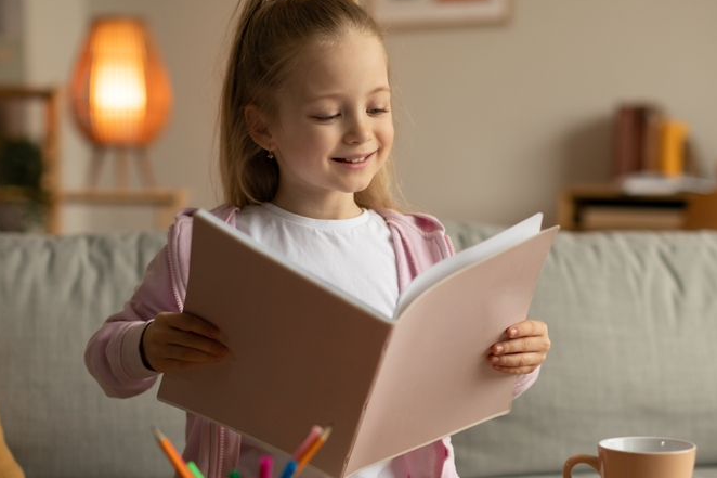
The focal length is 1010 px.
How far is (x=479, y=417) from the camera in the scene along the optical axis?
1.01 m

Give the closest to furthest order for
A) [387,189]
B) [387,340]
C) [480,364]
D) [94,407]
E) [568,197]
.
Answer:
[387,340]
[480,364]
[387,189]
[94,407]
[568,197]

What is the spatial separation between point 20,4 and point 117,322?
3291 mm

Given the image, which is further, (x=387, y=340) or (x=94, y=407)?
(x=94, y=407)

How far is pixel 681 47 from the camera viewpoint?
153 inches

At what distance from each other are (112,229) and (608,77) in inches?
91.0

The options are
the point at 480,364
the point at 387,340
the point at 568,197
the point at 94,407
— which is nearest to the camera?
the point at 387,340

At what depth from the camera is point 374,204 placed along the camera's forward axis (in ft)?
4.25

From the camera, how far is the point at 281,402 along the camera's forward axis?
90cm

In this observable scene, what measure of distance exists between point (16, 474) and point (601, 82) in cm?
312

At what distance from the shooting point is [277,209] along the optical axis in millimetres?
1215

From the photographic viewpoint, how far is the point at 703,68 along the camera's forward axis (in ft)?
12.7

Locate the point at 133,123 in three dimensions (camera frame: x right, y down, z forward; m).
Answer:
(-0.84, -0.43, 3.84)

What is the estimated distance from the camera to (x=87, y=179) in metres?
4.61

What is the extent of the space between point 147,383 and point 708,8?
332 centimetres

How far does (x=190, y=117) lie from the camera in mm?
4589

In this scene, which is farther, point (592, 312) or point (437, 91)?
point (437, 91)

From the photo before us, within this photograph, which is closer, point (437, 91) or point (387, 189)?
point (387, 189)

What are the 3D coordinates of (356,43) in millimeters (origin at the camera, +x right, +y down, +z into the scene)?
(-1, -216, 1128)

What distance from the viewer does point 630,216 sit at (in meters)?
3.54

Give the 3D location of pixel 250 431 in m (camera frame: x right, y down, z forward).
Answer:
(-0.10, 0.18, 0.93)

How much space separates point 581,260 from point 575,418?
28 cm

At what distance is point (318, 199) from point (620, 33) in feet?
10.0
